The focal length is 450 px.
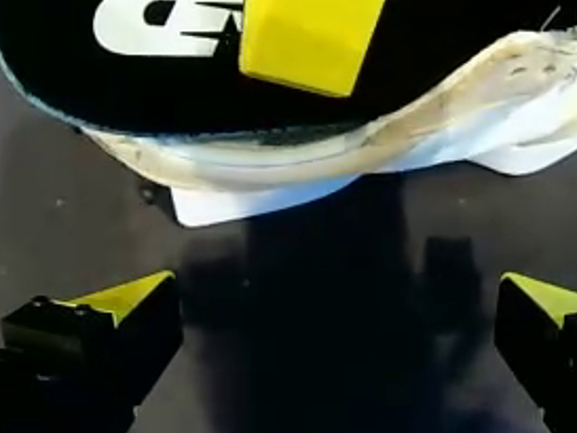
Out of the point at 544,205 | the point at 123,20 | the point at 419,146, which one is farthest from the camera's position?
the point at 544,205

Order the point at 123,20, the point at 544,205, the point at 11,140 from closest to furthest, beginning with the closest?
the point at 123,20, the point at 544,205, the point at 11,140

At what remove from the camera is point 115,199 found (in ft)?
0.675

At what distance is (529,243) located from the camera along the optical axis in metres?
0.190

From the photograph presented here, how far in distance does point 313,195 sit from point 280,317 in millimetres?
58

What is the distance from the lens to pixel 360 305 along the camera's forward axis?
0.196 meters

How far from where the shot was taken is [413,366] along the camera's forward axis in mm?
193

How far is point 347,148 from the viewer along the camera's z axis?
11.0cm

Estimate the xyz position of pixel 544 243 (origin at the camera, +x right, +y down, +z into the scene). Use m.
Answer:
(0.120, 0.019, 0.190)

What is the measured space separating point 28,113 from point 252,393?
18.2 cm

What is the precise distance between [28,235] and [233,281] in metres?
0.113

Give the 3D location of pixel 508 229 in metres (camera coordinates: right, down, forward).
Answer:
(0.101, 0.010, 0.191)

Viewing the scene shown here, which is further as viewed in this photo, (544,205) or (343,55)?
(544,205)

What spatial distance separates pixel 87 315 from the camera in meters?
0.078

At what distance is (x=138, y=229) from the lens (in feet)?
0.670

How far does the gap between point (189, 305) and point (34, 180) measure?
0.104 m

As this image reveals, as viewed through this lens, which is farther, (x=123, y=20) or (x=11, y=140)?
(x=11, y=140)

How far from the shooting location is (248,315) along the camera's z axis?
0.199 metres

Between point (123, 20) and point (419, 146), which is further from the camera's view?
point (419, 146)

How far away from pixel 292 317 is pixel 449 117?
124mm

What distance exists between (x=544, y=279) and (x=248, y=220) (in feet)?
0.466

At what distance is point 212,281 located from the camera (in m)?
0.201

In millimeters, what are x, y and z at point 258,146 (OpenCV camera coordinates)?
(-8, -18, 114)
